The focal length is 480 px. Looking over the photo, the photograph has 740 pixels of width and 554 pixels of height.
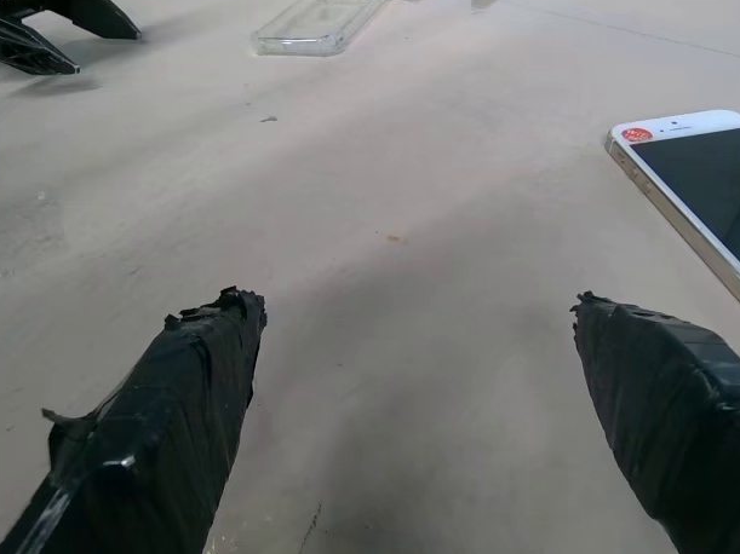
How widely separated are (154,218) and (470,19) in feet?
0.740

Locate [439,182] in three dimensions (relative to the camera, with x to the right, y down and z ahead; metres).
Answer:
(0.027, -0.037, 0.186)

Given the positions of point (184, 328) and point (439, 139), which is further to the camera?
point (439, 139)

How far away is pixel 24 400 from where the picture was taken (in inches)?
5.51

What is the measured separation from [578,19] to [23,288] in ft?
1.024

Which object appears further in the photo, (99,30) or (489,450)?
(99,30)

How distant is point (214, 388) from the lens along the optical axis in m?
0.075

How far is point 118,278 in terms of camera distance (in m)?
0.172

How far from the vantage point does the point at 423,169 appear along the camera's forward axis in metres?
0.193

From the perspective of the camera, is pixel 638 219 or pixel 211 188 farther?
pixel 211 188

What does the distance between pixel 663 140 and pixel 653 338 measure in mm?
141

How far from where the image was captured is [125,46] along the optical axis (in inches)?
13.14

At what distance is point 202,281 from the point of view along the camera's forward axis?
16.4 centimetres

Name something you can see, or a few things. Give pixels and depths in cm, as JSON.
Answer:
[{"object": "phone", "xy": [701, 180], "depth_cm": 16.4}]

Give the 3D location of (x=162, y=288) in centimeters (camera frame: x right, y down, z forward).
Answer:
(-7.2, 0.4, 16.5)

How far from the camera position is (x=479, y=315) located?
138 mm

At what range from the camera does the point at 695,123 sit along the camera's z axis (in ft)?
0.614

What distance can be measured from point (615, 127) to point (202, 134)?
188 millimetres
